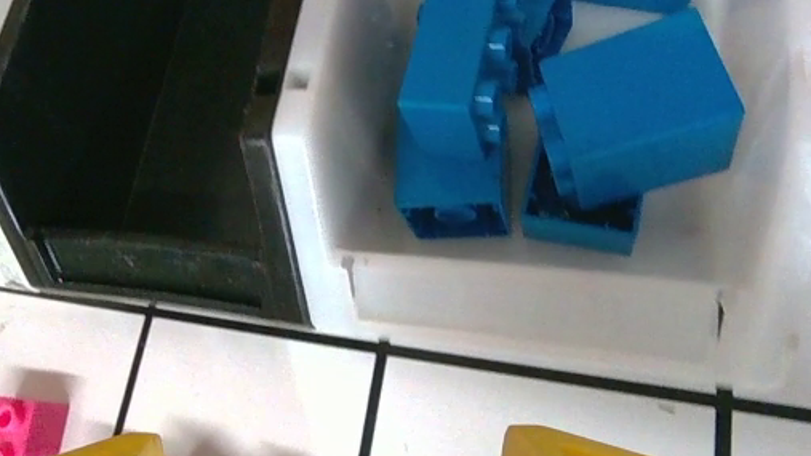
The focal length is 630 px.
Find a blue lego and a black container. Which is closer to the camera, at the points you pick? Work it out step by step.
Blue lego: pixel (639, 111), depth ≈ 15.0 cm
Black container: pixel (119, 148), depth ≈ 26.8 cm
Comparison: 15.0 < 26.8
Closer to the camera: blue lego
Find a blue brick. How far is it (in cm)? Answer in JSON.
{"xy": [607, 228], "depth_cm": 17.6}
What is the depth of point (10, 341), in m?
0.281
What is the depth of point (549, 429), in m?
0.087
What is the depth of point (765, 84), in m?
0.137
